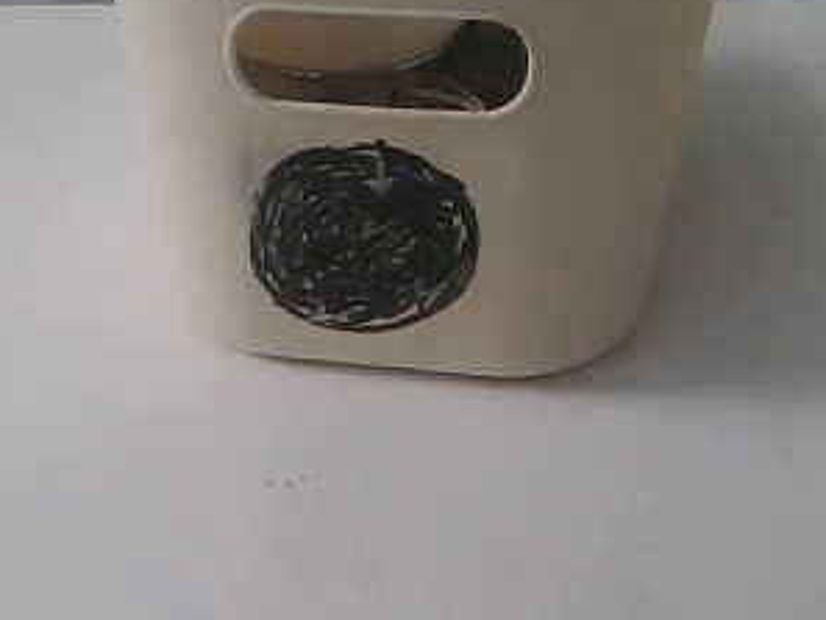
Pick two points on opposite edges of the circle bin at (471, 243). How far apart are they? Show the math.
Physical size ≈ 15.1 cm
Edges: (140, 112), (688, 112)
Size in pixels = 688 - 140 = 548 px
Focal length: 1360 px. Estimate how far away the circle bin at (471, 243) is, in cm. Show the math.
Depth = focal length × physical size / size in pixels = 1360 × 15.1 / 548 = 37.5 cm
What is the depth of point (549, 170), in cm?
36.6
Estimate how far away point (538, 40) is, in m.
0.34
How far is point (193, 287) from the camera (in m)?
0.43
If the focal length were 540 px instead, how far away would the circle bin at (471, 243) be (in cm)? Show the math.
Depth = focal length × physical size / size in pixels = 540 × 15.1 / 548 = 14.9 cm
